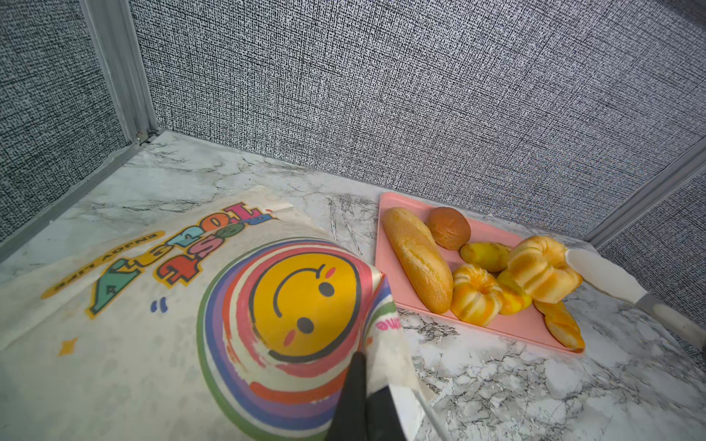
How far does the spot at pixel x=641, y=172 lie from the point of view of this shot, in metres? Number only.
0.623
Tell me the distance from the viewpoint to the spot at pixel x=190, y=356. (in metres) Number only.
0.108
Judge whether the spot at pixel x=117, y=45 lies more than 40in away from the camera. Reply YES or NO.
NO
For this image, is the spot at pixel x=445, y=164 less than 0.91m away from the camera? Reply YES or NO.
YES
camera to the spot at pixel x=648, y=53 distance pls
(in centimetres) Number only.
45.6
